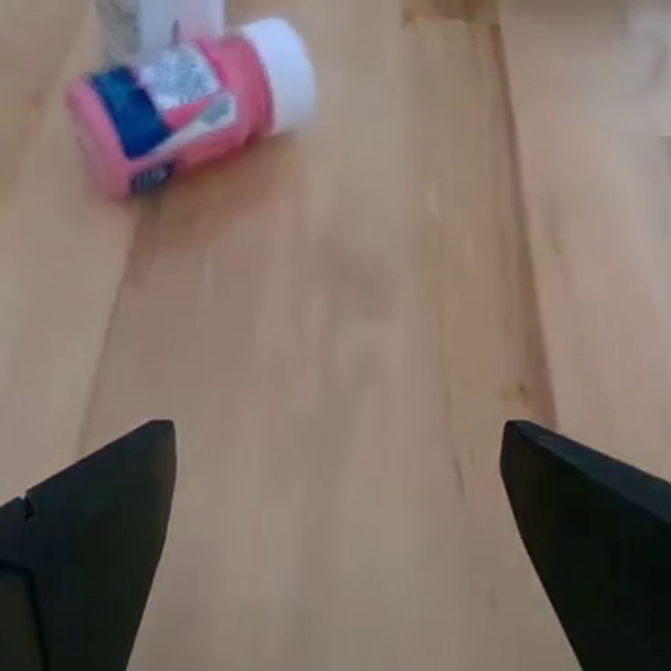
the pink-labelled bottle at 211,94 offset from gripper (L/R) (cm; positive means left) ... +3.5
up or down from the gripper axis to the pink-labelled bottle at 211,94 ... up
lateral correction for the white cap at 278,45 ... left
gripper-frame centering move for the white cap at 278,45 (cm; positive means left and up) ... +1.4, +7.6
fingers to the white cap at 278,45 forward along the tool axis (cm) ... 12.4
